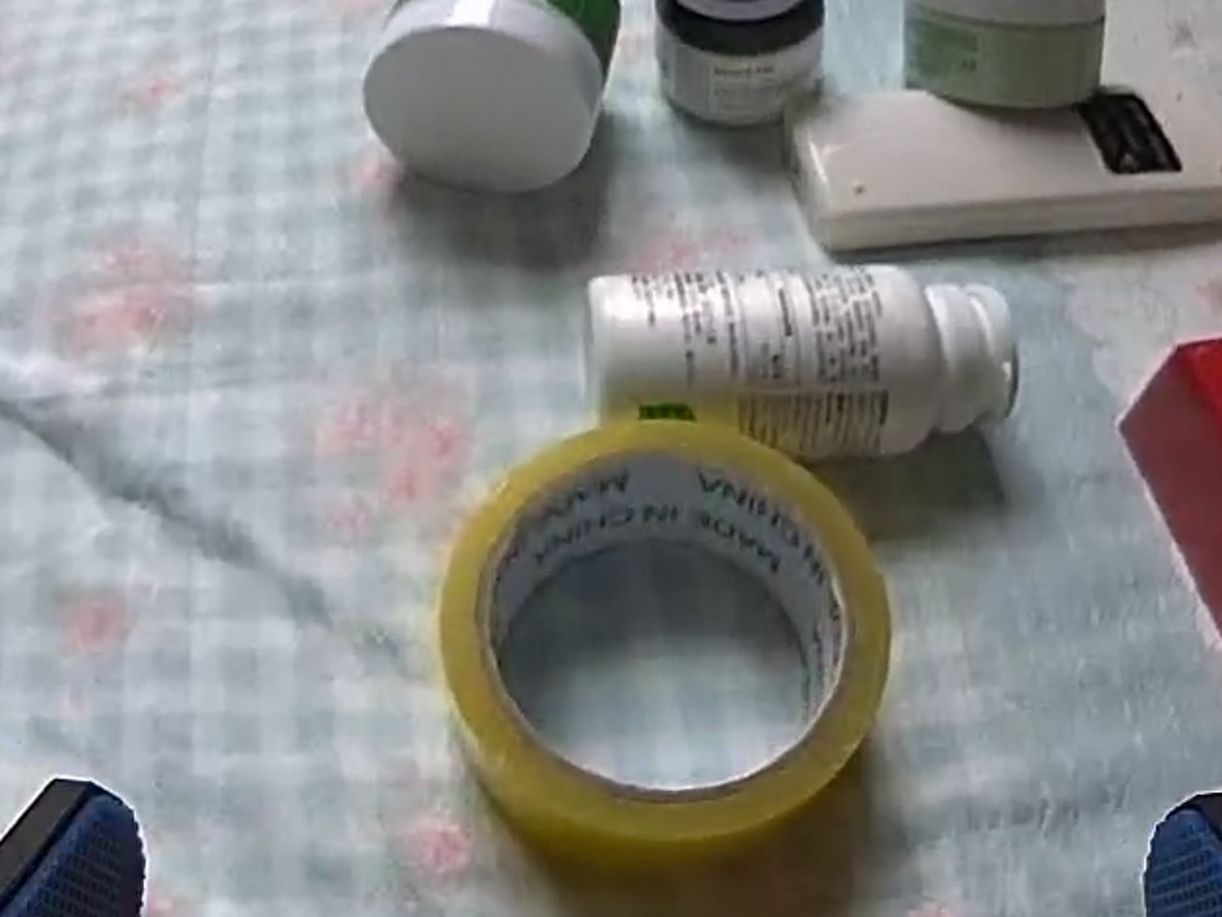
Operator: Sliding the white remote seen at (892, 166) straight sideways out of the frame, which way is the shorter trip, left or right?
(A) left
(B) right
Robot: (B) right
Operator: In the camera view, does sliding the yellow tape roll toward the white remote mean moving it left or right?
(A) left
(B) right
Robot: (B) right
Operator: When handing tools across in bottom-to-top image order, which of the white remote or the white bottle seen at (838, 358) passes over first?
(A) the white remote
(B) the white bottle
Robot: (B) the white bottle
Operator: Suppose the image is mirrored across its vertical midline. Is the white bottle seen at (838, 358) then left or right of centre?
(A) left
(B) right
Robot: (A) left
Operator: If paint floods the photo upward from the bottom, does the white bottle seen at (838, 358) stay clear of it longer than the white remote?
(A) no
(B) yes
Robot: (A) no
